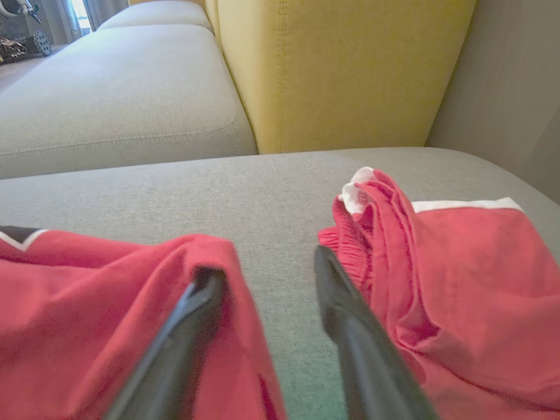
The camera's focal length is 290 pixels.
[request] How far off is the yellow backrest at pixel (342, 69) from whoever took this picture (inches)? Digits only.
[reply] 16.9
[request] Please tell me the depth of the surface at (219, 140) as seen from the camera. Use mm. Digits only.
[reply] 519
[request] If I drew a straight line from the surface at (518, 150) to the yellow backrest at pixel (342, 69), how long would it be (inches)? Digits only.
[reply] 10.7
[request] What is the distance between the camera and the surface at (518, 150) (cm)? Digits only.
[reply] 41.0
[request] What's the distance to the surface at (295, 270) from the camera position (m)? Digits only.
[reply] 0.200
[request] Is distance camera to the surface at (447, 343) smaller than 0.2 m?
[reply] yes
